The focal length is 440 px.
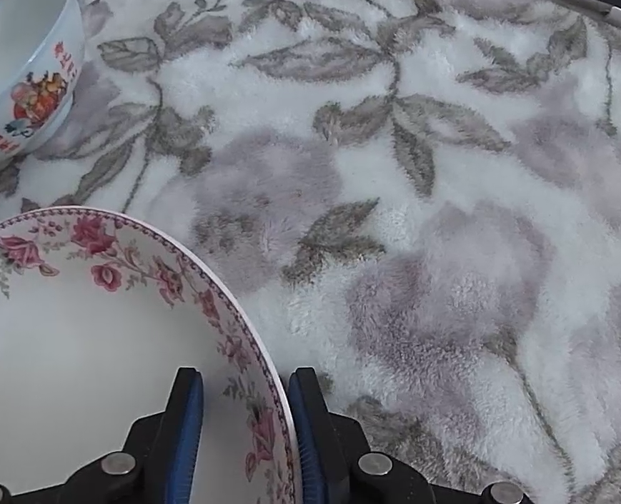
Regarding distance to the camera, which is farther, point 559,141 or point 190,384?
point 559,141

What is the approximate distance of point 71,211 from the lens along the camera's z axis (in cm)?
12.8

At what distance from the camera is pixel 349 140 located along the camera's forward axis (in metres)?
0.152

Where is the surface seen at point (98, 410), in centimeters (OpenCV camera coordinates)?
(-6.8, 5.2, 12.5)

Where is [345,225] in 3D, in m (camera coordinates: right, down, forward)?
(0.011, -0.008, 0.140)

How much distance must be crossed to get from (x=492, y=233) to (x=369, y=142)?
2.07 inches

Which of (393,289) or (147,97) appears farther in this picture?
(147,97)

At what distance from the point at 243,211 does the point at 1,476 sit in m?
0.138

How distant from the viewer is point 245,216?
147 mm

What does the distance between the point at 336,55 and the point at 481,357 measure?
0.127 m

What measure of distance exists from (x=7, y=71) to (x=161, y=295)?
0.538 ft

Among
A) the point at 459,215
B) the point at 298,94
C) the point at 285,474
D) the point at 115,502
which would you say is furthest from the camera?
the point at 298,94

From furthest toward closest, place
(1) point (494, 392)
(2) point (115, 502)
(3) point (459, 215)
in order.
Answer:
(3) point (459, 215) → (1) point (494, 392) → (2) point (115, 502)

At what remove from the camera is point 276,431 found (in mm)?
99

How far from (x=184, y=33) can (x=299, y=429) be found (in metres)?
0.184

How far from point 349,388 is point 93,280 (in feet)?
0.305

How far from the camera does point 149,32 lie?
19.6 centimetres

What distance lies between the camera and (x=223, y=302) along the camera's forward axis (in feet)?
0.358

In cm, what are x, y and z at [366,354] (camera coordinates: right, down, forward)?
(1.7, 2.9, 12.5)

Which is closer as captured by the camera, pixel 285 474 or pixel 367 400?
pixel 285 474

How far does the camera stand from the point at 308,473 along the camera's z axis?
3.30 inches

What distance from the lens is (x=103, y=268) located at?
13.6 cm

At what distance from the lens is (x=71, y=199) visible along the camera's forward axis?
16.3 cm
